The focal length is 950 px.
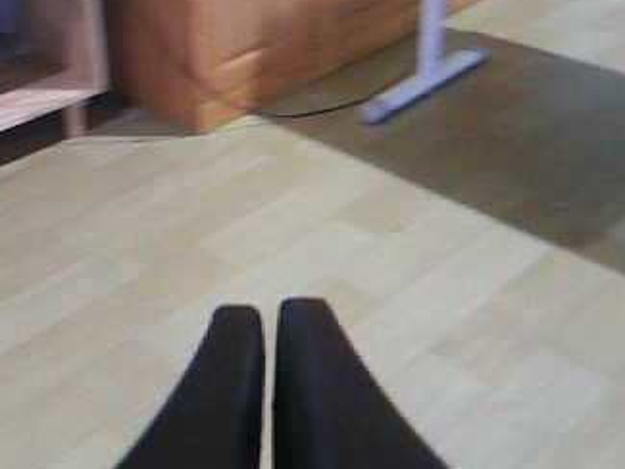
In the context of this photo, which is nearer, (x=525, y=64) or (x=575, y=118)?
(x=575, y=118)

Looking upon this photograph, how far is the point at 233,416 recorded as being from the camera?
0.09 metres

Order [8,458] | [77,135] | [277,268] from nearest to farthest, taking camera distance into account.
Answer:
1. [8,458]
2. [277,268]
3. [77,135]

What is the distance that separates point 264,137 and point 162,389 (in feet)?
2.63

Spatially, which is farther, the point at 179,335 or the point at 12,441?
the point at 179,335

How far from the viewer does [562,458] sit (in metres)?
1.35

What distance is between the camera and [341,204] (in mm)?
1878

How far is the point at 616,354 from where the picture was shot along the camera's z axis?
1528 mm

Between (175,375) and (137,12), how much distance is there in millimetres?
940

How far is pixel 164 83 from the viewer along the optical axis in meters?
2.12

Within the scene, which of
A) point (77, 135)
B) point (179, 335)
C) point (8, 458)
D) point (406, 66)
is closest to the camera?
point (8, 458)

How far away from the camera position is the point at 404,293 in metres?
1.65

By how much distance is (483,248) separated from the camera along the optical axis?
1.76 m

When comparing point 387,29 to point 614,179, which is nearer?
point 614,179

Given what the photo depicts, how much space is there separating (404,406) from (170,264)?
1.707 feet

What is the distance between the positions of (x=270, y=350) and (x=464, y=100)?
1.36 meters

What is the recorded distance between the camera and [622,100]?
2268mm

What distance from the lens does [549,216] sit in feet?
6.07

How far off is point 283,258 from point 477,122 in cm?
69.0

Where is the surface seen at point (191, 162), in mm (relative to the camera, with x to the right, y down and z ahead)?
(-258, -152, 2017)

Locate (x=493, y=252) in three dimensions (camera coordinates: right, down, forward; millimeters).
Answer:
(325, 31, 1748)

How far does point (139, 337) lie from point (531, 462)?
0.62 m

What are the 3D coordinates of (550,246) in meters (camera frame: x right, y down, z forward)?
(0.432, 0.021, 1.767)
